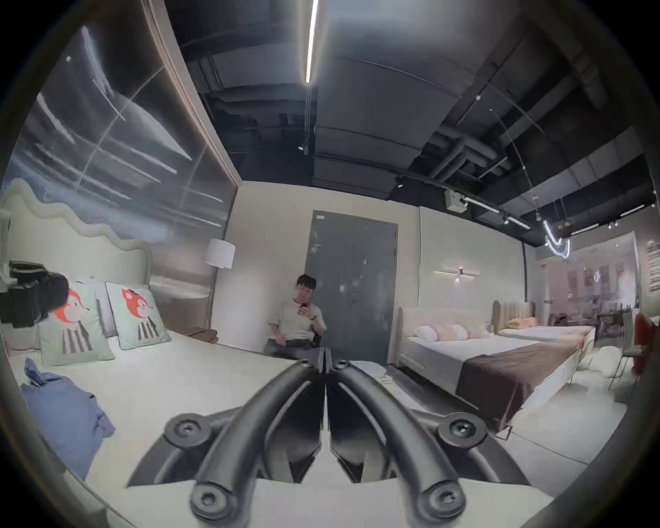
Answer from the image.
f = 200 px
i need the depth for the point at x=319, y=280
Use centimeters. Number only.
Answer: 293
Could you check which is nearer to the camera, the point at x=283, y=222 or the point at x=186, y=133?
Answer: point at x=186, y=133
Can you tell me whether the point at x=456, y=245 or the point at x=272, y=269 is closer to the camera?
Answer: point at x=272, y=269
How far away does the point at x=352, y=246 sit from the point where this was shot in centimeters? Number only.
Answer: 307
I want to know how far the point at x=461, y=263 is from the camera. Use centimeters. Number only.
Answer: 323
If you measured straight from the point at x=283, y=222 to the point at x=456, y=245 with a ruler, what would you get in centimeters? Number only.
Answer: 323
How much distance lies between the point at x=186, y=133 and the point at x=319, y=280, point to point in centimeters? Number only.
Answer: 262
